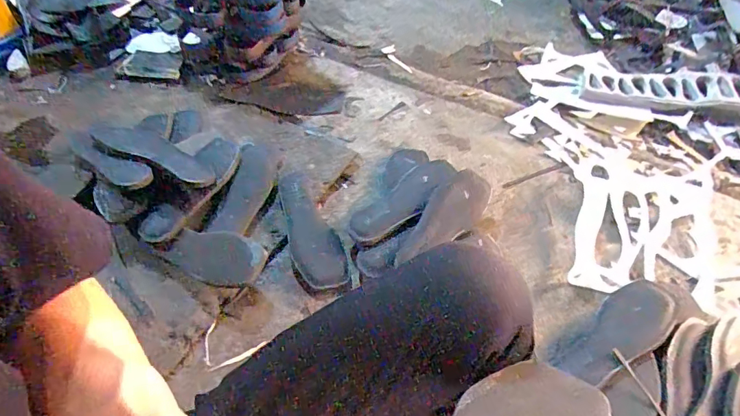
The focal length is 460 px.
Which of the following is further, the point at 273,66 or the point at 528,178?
the point at 273,66

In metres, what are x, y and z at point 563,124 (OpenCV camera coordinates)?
(0.434, -0.187, 1.025)

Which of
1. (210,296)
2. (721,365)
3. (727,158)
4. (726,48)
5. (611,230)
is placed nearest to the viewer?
(721,365)

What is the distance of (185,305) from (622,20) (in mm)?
1253

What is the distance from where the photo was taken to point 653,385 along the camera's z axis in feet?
1.948

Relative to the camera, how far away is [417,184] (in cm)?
83.0

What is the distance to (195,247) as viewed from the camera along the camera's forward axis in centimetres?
73.7

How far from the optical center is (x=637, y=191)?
2.845 feet

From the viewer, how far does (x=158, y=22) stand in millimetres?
1070

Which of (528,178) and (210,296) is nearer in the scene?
(210,296)

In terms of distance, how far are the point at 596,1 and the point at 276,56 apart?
0.889 metres

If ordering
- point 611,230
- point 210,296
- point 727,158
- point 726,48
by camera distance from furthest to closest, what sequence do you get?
point 726,48 > point 727,158 > point 611,230 > point 210,296

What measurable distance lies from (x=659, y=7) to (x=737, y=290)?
0.802m

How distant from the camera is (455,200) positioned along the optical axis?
0.817m

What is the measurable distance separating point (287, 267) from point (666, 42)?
3.564 ft

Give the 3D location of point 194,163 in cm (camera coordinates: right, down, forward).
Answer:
(-29.8, -7.6, 77.6)

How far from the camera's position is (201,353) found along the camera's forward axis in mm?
680

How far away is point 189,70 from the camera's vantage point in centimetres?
101.7

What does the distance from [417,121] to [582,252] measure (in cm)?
43.5

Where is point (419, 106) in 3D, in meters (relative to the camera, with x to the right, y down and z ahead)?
(0.112, -0.229, 1.031)

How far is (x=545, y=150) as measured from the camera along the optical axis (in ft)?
3.122

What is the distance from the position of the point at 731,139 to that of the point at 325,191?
85.8 cm

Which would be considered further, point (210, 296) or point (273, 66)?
point (273, 66)
